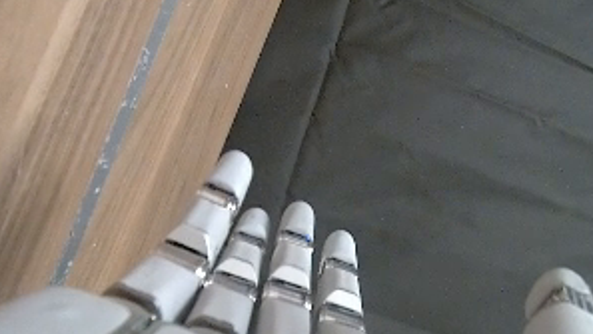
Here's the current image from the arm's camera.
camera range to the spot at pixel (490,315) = 53.4 cm
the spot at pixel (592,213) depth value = 55.0 cm
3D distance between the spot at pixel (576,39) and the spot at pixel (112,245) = 59.5 cm
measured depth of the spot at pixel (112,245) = 33.8 cm
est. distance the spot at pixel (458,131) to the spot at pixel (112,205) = 42.0 cm
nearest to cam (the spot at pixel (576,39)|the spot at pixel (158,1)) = the spot at pixel (158,1)
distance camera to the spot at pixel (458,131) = 56.4 cm
